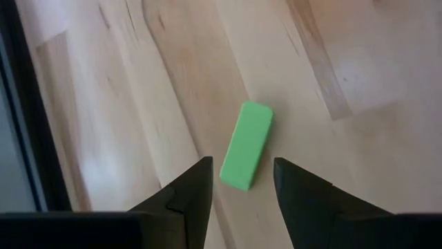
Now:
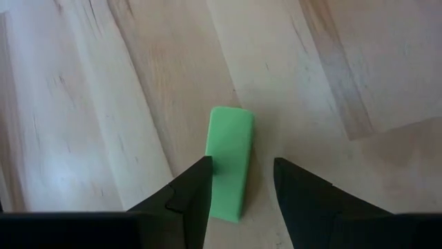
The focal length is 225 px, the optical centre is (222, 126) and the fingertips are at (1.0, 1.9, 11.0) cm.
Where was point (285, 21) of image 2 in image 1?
[281, 30]
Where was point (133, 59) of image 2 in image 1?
[165, 62]
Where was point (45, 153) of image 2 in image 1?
[99, 141]
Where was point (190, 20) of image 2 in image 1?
[208, 31]
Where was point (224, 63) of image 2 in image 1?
[236, 65]
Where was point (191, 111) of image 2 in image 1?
[211, 102]
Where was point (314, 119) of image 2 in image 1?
[307, 106]
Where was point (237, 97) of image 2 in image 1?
[246, 91]
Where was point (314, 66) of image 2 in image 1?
[305, 64]
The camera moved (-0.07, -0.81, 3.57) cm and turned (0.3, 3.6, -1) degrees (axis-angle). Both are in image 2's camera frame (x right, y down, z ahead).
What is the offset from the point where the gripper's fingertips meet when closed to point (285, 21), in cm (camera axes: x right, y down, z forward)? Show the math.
Match in image 1: (281, 30)
Lens distortion: small
Corrected for the turn = (281, 30) rotated by (-0.3, -3.6, 1) degrees = (268, 34)
Parallax in x = 268 - 285 = -17 px
Pixels from centre = 268 - 222 = 46 px
Depth = (focal length * move right - pixels from centre * move ahead) / parallax = (225 * (-0.07) - 46 * 3.57) / (-17) = (-15.75 - 164.22) / (-17) = -179.97 / (-17) = 10.6 cm
Right of the camera = (x - centre x) * depth / focal length = (285 - 222) * 10.6 / 225 = 3.0 cm
Down from the camera = (y - centre y) * depth / focal length = (21 - 126) * 10.6 / 225 = -4.9 cm
Offset = (right, down, depth) - fingertips = (3.0, -4.9, 10.6) - (1.0, 1.9, 11.0) = (2.0, -6.8, -0.4) cm
Is that point where the fingertips would close? no
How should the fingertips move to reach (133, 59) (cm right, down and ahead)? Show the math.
Match in image 1: (165, 62)
Lens distortion: small
Corrected for the turn = (165, 62) rotated by (-0.3, -3.6, 1) degrees = (151, 61)
Parallax in x = 151 - 133 = 18 px
Pixels from centre = 151 - 222 = -71 px
Depth = (focal length * move right - pixels from centre * move ahead) / parallax = (225 * (-0.07) - (-71) * 3.57) / 18 = (-15.75 - (-253.47)) / 18 = 237.72 / 18 = 13.2 cm
Right of the camera = (x - centre x) * depth / focal length = (133 - 222) * 13.2 / 225 = -5.2 cm
Down from the camera = (y - centre y) * depth / focal length = (59 - 126) * 13.2 / 225 = -3.9 cm
Offset = (right, down, depth) - fingertips = (-5.2, -3.9, 13.2) - (1.0, 1.9, 11.0) = (-6.2, -5.8, 2.2) cm
Is that point where the fingertips would close? no
